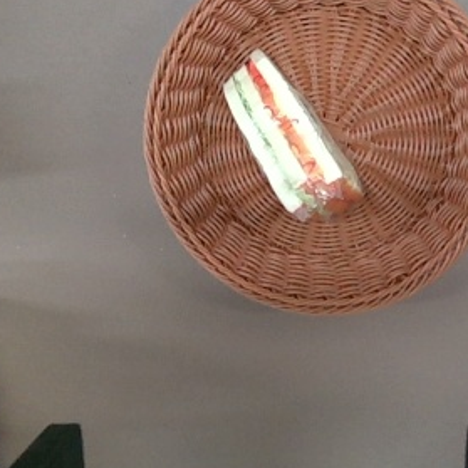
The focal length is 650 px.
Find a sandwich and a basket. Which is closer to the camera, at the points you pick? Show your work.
Sandwich: at (311, 175), depth ~ 46.0 cm
Basket: at (396, 71), depth ~ 54.5 cm
Compare the depths: 46.0 < 54.5
Answer: sandwich
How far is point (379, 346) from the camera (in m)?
0.626
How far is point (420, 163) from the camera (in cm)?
56.6
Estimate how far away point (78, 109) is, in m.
0.580
